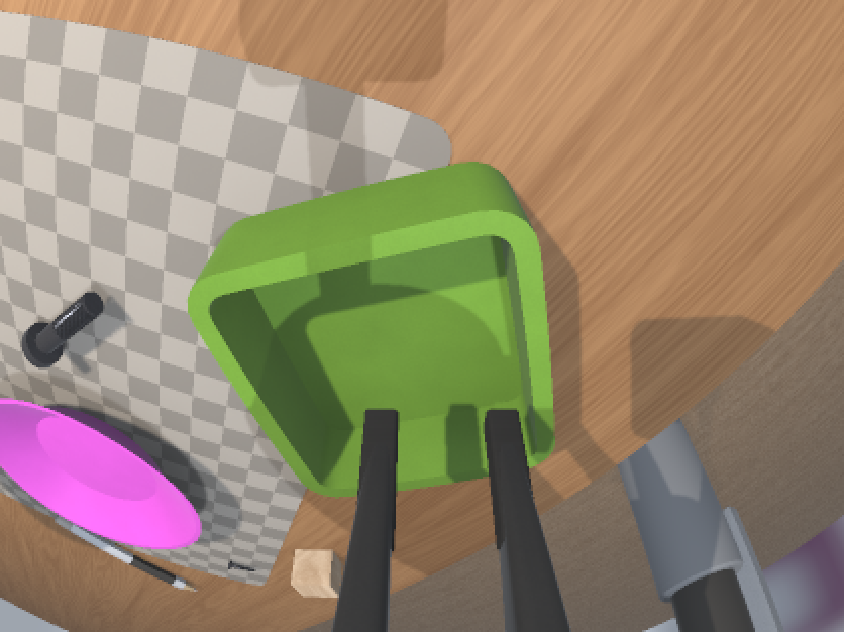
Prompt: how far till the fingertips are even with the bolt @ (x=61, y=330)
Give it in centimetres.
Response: 2.5 cm

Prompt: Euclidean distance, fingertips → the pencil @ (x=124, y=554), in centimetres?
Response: 34.0 cm

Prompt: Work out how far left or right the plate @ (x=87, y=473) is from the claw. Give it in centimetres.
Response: 20.0 cm to the left

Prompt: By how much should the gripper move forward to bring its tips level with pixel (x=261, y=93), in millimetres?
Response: 43 mm

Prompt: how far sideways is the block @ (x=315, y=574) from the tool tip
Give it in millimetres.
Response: 66 mm to the left

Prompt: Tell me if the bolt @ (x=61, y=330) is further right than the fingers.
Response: No

